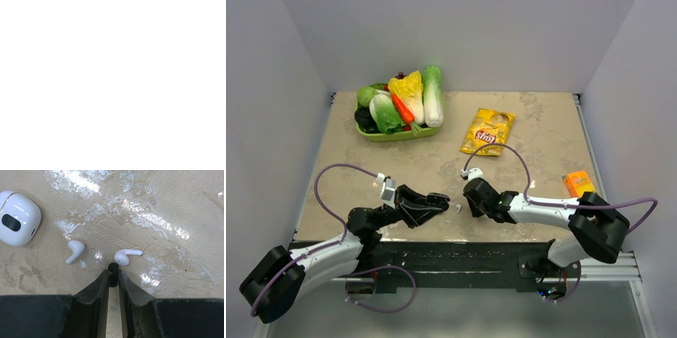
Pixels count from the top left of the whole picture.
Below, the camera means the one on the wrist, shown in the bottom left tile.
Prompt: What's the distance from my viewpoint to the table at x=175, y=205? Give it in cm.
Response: Maybe 14.5 cm.

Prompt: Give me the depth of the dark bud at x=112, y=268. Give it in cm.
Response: The dark bud at x=112, y=268 sits about 15.3 cm away.

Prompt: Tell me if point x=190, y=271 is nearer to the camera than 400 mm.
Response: Yep

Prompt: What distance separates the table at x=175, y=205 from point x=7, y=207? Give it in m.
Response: approx 0.168 m

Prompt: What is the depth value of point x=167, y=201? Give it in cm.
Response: 14.4 cm.

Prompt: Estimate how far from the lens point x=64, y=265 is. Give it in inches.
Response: Roughly 6.5 in.

